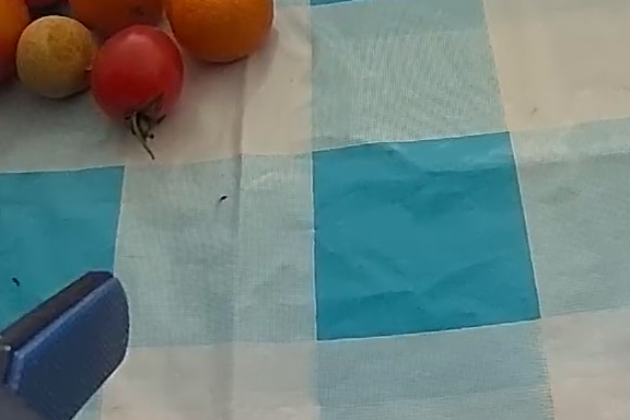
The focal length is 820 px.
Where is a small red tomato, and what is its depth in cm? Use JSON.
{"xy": [140, 68], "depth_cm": 23.0}
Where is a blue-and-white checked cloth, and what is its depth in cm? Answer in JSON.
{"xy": [614, 19], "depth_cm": 25.3}
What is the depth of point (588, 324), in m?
0.195
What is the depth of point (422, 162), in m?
0.227
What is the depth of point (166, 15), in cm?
26.5
